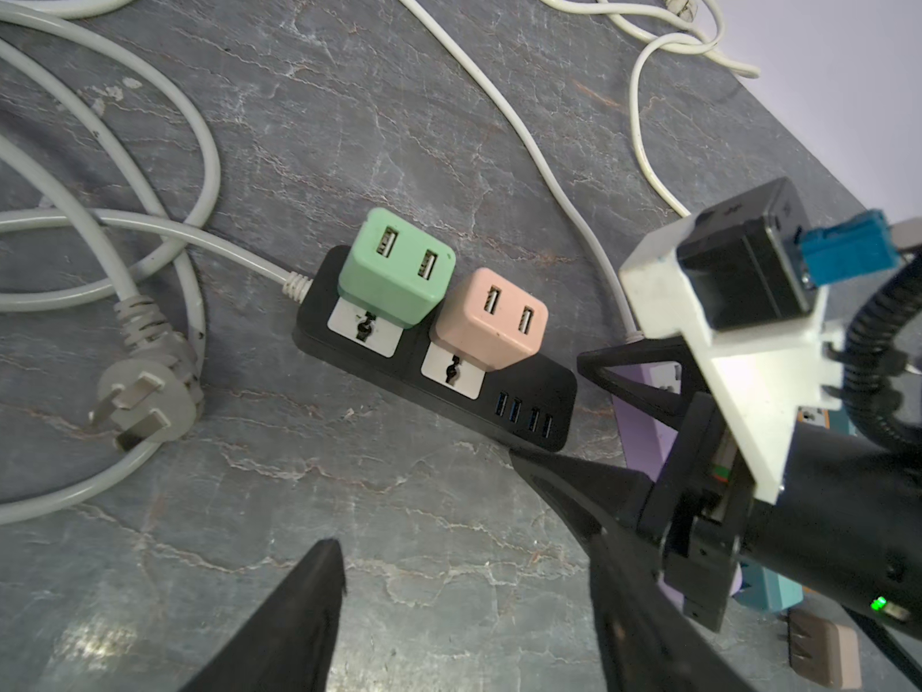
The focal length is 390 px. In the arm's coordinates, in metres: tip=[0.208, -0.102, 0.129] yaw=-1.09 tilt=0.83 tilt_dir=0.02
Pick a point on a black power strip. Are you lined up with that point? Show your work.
Black power strip: at (522, 407)
Spot straight below the gripper: (351, 504)
Error right in the picture ≈ 0.084 m
Error up in the picture ≈ 0.046 m
Picture right, in the arm's axes = (cos(yaw), sin(yaw)) = (cos(-1.09), sin(-1.09)) = (0.462, -0.887)
Picture up, in the arm's axes = (-sin(yaw), cos(yaw)) = (0.887, 0.462)
Move = error right × picture right + error up × picture up = 0.084 × (0.462, -0.887) + 0.046 × (0.887, 0.462) = (0.080, -0.053) m
Goal = tip + move = (0.208, -0.102) + (0.080, -0.053) = (0.288, -0.155) m
Distance to move = √(0.080² + (-0.053)²) = 0.096 m
Lined up (within 0.02 m)? 0.096 ≥ 0.02, so no
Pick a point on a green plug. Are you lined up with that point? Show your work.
Green plug: at (396, 275)
Spot straight below the gripper: (351, 504)
Error right in the picture ≈ -0.004 m
Error up in the picture ≈ 0.088 m
Picture right, in the arm's axes = (cos(yaw), sin(yaw)) = (cos(-1.09), sin(-1.09)) = (0.462, -0.887)
Picture up, in the arm's axes = (-sin(yaw), cos(yaw)) = (0.887, 0.462)
Move = error right × picture right + error up × picture up = -0.004 × (0.462, -0.887) + 0.088 × (0.887, 0.462) = (0.076, 0.044) m
Goal = tip + move = (0.208, -0.102) + (0.076, 0.044) = (0.284, -0.058) m
Distance to move = √(0.076² + 0.044²) = 0.088 m
Lined up (within 0.02 m)? 0.088 ≥ 0.02, so no
